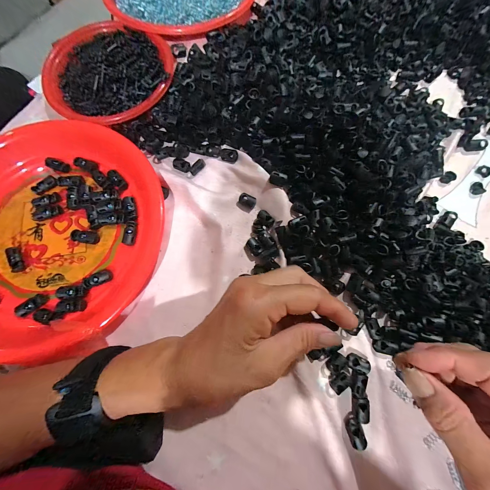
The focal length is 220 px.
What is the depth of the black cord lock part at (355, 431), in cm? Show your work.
Opposite edges: (349, 412), (362, 451)
Physical size ≈ 3.7 cm
Size in pixels = √((362 − 349)² + (451 − 412)²) = 41 px
Distance = focal length × physical size / size in pixels = 220 × 3.7 / 41 = 19.9 cm
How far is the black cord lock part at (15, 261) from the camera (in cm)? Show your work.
Opposite edges: (12, 246), (19, 272)
Physical size ≈ 2.9 cm
Size in pixels = √((19 − 12)² + (272 − 246)²) = 27 px
Distance = focal length × physical size / size in pixels = 220 × 2.9 / 27 = 23.6 cm
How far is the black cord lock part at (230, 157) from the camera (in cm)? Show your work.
Opposite edges: (219, 156), (238, 156)
Physical size ≈ 2.3 cm
Size in pixels = 238 − 219 = 19 px
Distance = focal length × physical size / size in pixels = 220 × 2.3 / 19 = 26.6 cm
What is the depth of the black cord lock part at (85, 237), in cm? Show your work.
Opposite edges: (69, 236), (100, 238)
Physical size ≈ 3.4 cm
Size in pixels = √((100 − 69)² + (238 − 236)²) = 31 px
Distance = focal length × physical size / size in pixels = 220 × 3.4 / 31 = 24.1 cm
